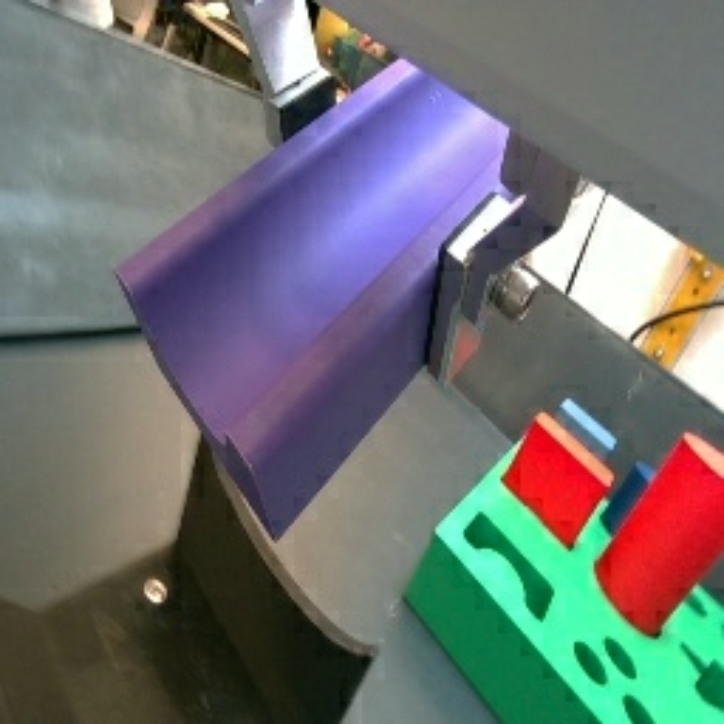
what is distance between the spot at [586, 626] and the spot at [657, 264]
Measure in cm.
39.8 centimetres
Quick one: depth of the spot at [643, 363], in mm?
491 millimetres
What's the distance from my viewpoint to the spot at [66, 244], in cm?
33.9 centimetres
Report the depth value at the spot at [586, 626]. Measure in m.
0.288 metres
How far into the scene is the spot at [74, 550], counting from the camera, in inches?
9.1 inches
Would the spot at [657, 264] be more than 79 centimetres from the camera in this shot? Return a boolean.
false
